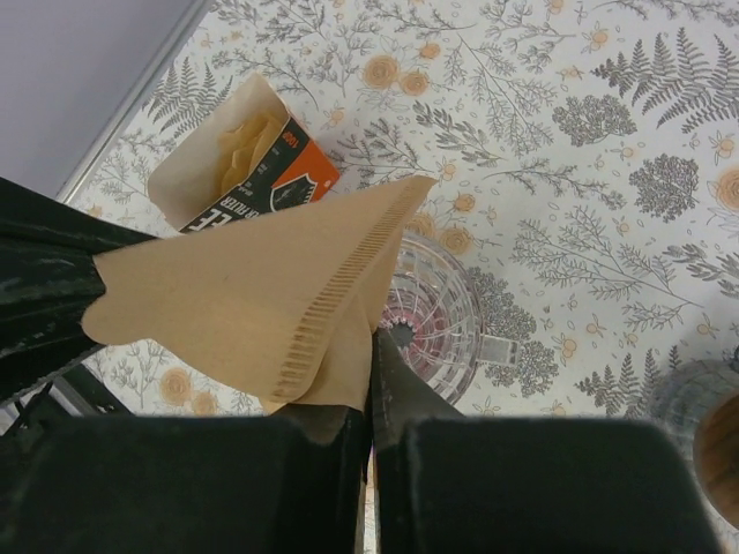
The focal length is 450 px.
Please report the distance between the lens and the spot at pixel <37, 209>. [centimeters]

10.6 cm.

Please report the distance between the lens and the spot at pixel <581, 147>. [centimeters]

42.8 cm.

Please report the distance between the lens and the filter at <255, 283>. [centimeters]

10.6 cm.

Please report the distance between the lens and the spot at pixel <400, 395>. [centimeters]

8.9 cm.

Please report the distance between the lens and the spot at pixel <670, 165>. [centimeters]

40.8 cm.

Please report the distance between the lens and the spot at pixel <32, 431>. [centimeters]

50.9 cm.

